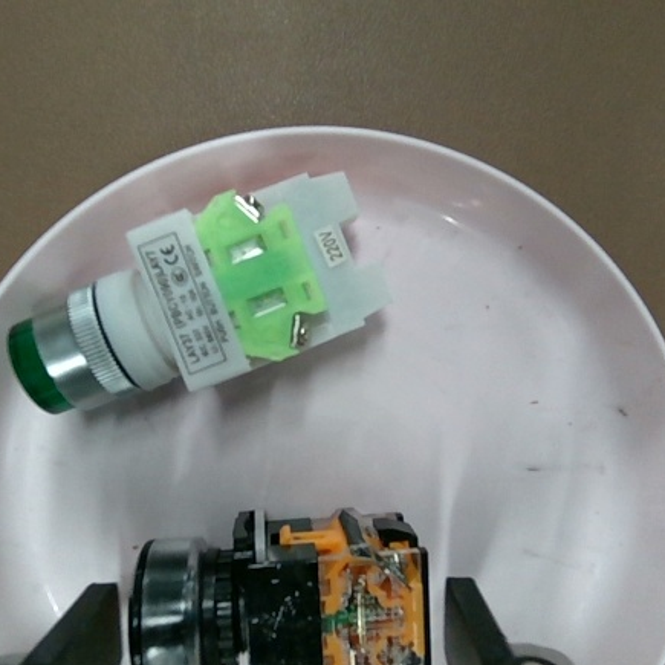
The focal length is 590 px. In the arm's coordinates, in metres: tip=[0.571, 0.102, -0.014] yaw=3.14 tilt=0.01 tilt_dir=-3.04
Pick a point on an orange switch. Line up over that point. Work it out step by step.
Orange switch: at (288, 612)
Where the gripper would land: (285, 597)
Gap right in the image ~ 0.003 m
Gap up in the image ~ 0.013 m, after correcting for the viewing angle (in raw pixels, the point is below the landing spot)
Image right, in the arm's axes = (cos(yaw), sin(yaw)) = (cos(3.14), sin(3.14)) = (-1.000, 0.002)
Image up, in the arm's axes = (-sin(yaw), cos(yaw)) = (-0.002, -1.000)
Move = gap right * image right + gap up * image up = 0.003 * (-1.000, 0.002) + 0.013 * (-0.002, -1.000) = (-0.003, -0.013) m
Goal = tip + move = (0.571, 0.102) + (-0.003, -0.013) = (0.568, 0.089) m
Length of the move = sqrt((-0.003)**2 + (-0.013)**2) = 0.013 m
Already lined up (within 0.02 m)? 0.013 < 0.02, so yes
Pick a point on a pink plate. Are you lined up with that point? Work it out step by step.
Pink plate: at (517, 382)
Where the gripper would land: (285, 597)
Gap right in the image ~ 0.063 m
Gap up in the image ~ 0.059 m
Image right, in the arm's axes = (cos(yaw), sin(yaw)) = (cos(3.14), sin(3.14)) = (-1.000, 0.002)
Image up, in the arm's axes = (-sin(yaw), cos(yaw)) = (-0.002, -1.000)
Move = gap right * image right + gap up * image up = 0.063 * (-1.000, 0.002) + 0.059 * (-0.002, -1.000) = (-0.063, -0.059) m
Goal = tip + move = (0.571, 0.102) + (-0.063, -0.059) = (0.508, 0.043) m
Length of the move = sqrt((-0.063)**2 + (-0.059)**2) = 0.086 m
Lined up (within 0.02 m)? 0.086 >= 0.02, so no
